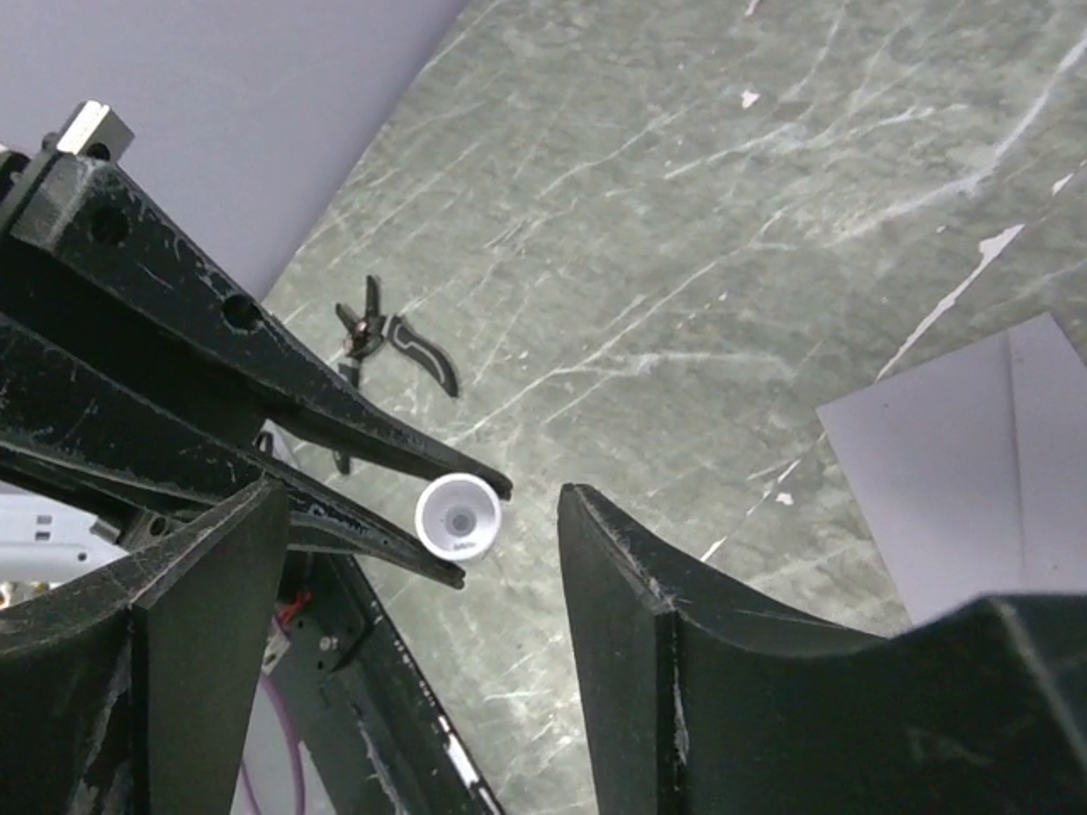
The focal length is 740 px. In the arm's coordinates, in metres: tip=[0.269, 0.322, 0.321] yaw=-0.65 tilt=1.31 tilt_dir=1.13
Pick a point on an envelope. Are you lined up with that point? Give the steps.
Envelope: at (1001, 474)
Going straight down, the gripper lands at: (499, 518)
Error right in the picture ≈ 0.086 m
Error up in the picture ≈ 0.055 m
Picture right, in the arm's axes = (cos(yaw), sin(yaw)) = (cos(-0.65), sin(-0.65)) = (0.796, -0.605)
Picture up, in the arm's axes = (-sin(yaw), cos(yaw)) = (0.605, 0.796)
Move = error right × picture right + error up × picture up = 0.086 × (0.796, -0.605) + 0.055 × (0.605, 0.796) = (0.102, -0.008) m
Target = tip + move = (0.269, 0.322) + (0.102, -0.008) = (0.371, 0.314) m
Length of the move = √(0.102² + (-0.008)²) = 0.102 m
Lined up (within 0.02 m)? 0.102 ≥ 0.02, so no
